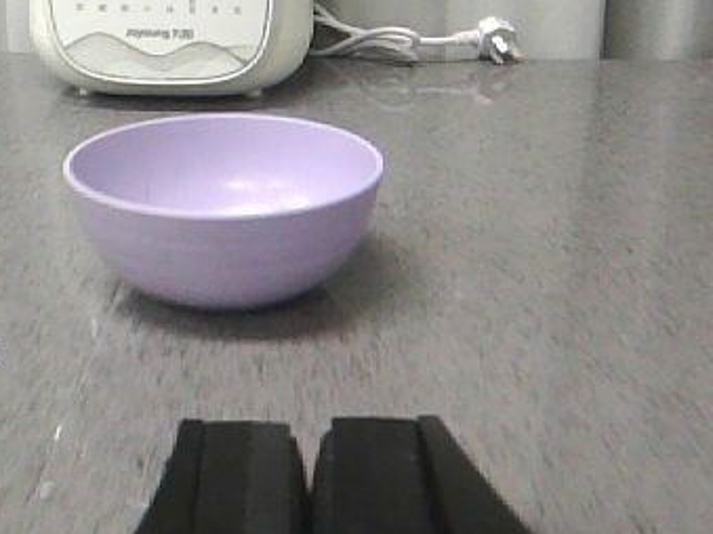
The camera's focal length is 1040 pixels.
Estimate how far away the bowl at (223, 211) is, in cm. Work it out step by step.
Real size: about 11.3 cm
Opposite edges: (80, 211), (371, 211)
Apparent size = 371 - 80 = 291 px
Depth = focal length * real size / apparent size = 1040 * 11.3 / 291 = 40.4 cm
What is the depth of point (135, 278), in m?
0.41
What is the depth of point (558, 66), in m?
0.86
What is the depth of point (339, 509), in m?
0.10
